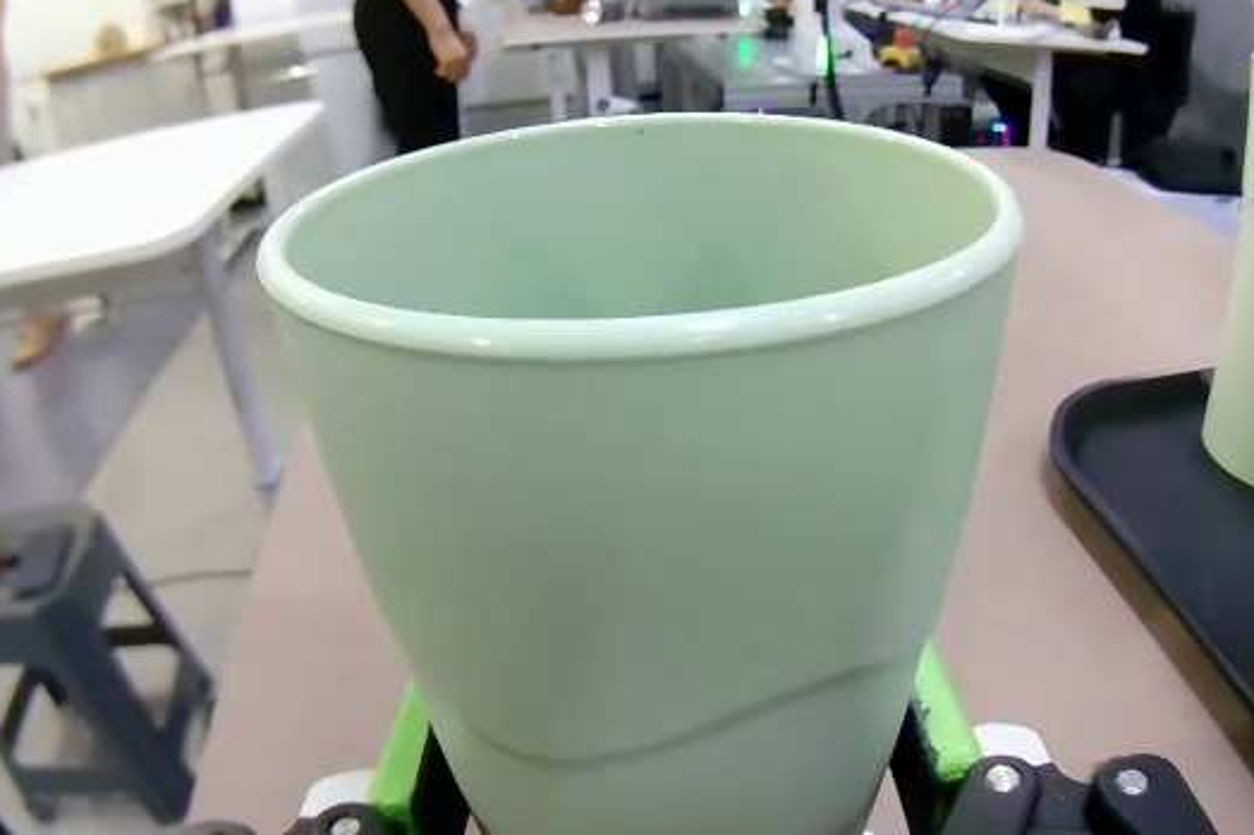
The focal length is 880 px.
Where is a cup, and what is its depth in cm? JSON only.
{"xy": [642, 379], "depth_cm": 6.0}
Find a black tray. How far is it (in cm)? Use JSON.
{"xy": [1216, 546], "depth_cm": 25.3}
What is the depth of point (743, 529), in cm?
6.8
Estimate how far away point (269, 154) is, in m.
0.912
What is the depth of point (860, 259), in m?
0.115
